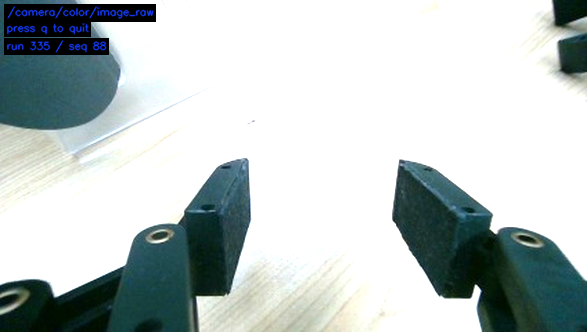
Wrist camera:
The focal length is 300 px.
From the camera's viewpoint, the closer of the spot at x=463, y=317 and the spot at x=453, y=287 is the spot at x=453, y=287.
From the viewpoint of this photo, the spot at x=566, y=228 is twenty-one centimetres away.
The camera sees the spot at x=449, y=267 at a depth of eight centimetres.
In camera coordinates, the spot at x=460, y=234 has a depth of seven centimetres.
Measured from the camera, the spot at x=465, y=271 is eight centimetres away.
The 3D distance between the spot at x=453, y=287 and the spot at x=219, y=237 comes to six centimetres.
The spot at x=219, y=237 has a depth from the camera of eight centimetres.
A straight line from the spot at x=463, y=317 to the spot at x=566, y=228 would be ten centimetres long.
